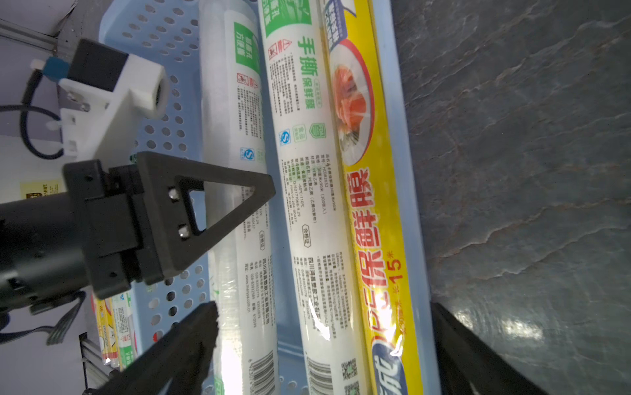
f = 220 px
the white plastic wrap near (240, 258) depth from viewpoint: 150 millimetres
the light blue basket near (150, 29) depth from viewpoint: 207 millimetres
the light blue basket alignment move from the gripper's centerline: left 158 millimetres, up 123 millimetres
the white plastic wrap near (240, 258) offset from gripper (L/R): left 52 millimetres
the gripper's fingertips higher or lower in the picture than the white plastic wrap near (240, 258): lower
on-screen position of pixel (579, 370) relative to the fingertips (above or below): below
